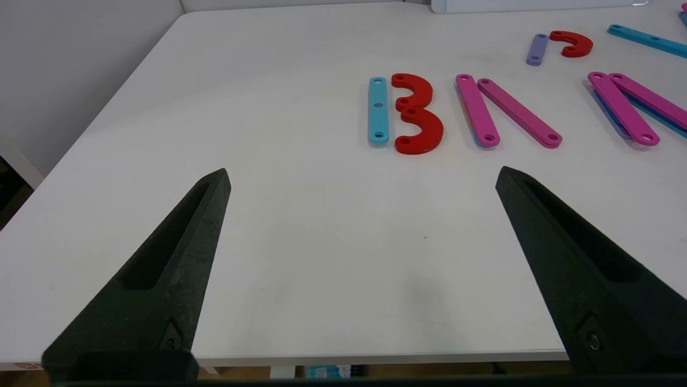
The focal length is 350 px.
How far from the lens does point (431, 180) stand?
11.98 inches

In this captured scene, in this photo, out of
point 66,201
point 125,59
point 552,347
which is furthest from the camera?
point 125,59

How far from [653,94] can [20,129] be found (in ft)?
2.124

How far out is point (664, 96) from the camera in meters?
0.366

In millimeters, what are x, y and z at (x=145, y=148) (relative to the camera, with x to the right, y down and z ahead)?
(-201, -44, 356)

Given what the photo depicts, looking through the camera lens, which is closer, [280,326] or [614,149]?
[280,326]

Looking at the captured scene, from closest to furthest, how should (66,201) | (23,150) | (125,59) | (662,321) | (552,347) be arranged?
(662,321)
(552,347)
(66,201)
(23,150)
(125,59)

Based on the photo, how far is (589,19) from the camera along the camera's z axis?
0.500m

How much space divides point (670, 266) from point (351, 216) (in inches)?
8.85

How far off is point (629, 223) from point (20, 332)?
44.1cm

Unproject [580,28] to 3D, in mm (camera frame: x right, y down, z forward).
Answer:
(339, -228, 483)

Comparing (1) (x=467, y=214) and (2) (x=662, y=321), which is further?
(1) (x=467, y=214)

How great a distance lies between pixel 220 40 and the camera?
526 mm

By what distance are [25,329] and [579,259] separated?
12.46 inches

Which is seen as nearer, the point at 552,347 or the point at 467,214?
the point at 552,347

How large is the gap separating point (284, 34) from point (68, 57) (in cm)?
27.6

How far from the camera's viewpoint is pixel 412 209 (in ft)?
0.931

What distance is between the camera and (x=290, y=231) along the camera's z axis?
0.902 feet

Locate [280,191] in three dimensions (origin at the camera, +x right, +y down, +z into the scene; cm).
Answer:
(-5.2, 0.0, 30.5)

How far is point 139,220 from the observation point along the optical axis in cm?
29.1

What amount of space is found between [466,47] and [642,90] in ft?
0.658

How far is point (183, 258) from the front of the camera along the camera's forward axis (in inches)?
3.23

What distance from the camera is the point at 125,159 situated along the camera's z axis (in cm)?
34.5
